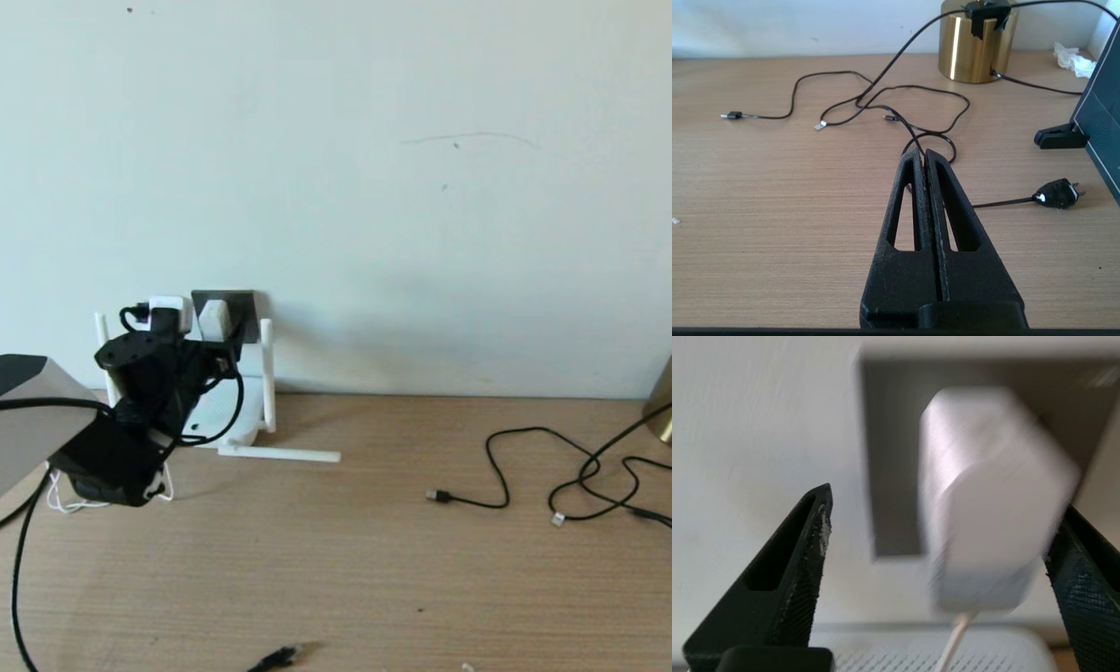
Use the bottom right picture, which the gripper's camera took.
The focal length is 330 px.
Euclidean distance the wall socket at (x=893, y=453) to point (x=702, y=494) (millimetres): 86
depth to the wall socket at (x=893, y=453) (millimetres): 123
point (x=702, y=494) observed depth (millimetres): 143
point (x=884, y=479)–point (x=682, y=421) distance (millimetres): 76
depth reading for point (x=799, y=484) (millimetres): 140
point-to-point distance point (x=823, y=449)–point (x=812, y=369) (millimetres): 31
